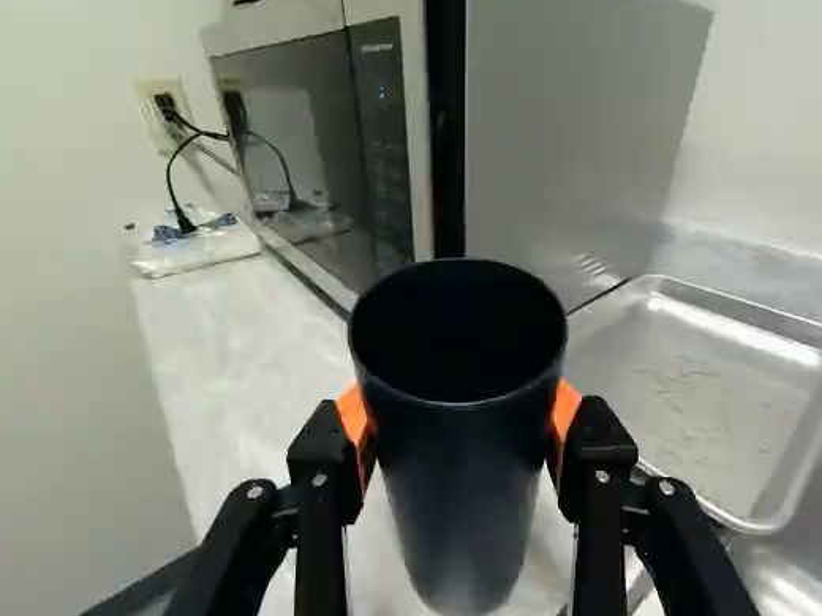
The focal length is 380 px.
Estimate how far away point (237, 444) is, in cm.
32.2
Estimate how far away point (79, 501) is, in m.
0.789
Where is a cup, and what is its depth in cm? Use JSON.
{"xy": [459, 338], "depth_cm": 16.5}
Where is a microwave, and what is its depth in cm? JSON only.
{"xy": [440, 98], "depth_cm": 21.7}
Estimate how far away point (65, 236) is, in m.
0.598
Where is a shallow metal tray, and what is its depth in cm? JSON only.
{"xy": [724, 386], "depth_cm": 36.6}
